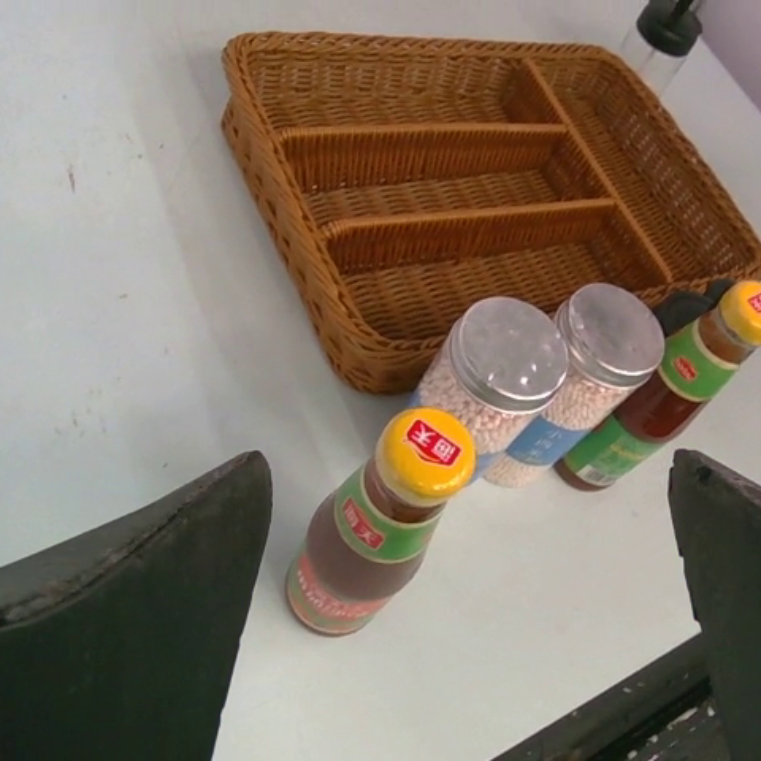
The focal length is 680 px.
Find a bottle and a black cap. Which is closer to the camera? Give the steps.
Bottle: at (371, 527), depth ≈ 25.3 cm
Black cap: at (671, 35), depth ≈ 65.7 cm
Compare the depths: 25.3 < 65.7
Closer to the camera: bottle
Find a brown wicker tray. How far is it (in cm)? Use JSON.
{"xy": [474, 170], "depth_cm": 58.0}
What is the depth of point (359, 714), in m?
0.354
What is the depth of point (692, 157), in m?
0.632
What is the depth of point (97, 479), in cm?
36.5
